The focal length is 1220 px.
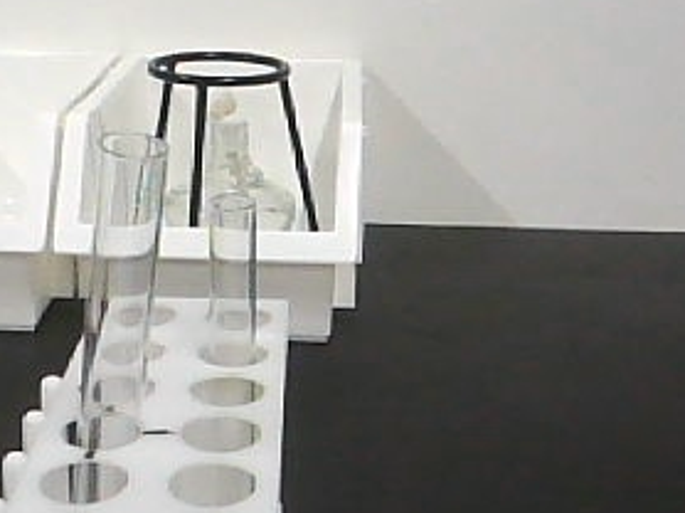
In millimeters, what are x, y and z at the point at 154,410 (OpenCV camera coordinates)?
(-56, 46, 357)

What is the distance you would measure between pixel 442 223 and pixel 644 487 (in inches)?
14.20

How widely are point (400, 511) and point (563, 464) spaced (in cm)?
8.5

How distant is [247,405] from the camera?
36.1 centimetres

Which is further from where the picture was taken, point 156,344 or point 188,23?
point 188,23

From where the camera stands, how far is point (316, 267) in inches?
24.59

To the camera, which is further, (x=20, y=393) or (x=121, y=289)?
(x=20, y=393)

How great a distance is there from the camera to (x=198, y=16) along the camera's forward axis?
808mm

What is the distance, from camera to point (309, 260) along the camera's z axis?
0.61 metres

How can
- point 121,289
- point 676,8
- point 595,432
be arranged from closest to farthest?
point 121,289
point 595,432
point 676,8

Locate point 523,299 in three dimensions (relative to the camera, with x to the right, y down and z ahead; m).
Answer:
(0.107, 0.026, 0.725)

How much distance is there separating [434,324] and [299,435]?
0.16 m

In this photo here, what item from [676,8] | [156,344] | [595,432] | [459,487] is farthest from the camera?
[676,8]

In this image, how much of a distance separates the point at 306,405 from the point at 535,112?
0.34 meters

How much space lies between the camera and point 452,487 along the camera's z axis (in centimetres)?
51.3

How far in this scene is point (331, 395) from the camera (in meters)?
0.59

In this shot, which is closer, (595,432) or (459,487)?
(459,487)

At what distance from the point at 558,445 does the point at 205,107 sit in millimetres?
265

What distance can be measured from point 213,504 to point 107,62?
0.51 m

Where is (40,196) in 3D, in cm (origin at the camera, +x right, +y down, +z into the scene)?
(-15.5, -3.1, 62.4)

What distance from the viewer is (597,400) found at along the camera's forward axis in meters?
0.60

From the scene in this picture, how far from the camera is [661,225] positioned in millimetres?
855

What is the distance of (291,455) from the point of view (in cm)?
53.3
